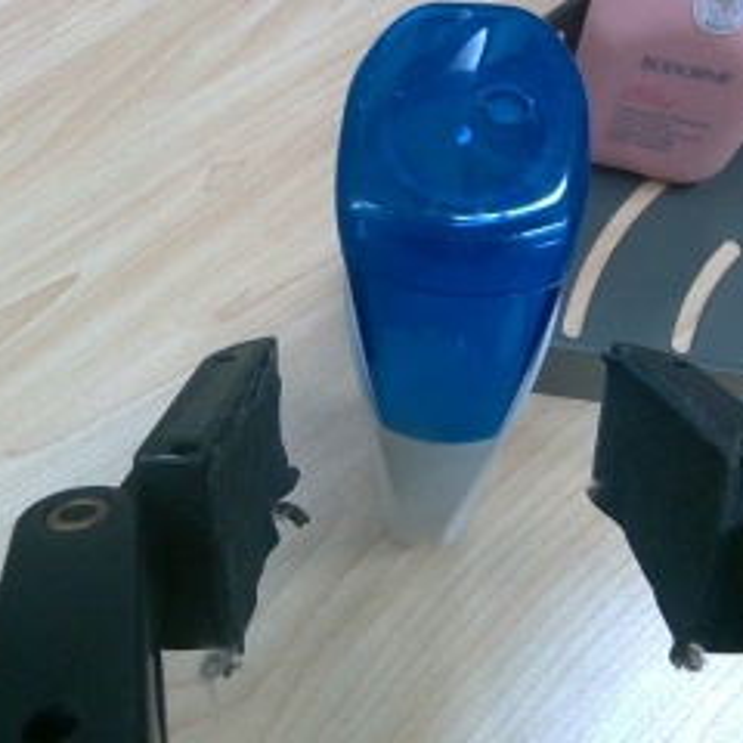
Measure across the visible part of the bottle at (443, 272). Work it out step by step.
Actual span ≈ 2.7 cm
Endpoints: (348, 272), (561, 272)
Apparent span = 561 - 348 = 213 px
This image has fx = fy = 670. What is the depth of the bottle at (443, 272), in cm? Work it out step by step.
Distance = focal length × actual span / apparent span = 670 × 2.7 / 213 = 8.5 cm
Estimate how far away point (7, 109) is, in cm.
30.8
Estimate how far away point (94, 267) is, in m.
0.274
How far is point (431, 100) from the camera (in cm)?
8.6
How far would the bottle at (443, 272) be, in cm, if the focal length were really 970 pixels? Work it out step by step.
Distance = focal length × actual span / apparent span = 970 × 2.7 / 213 = 12.3 cm
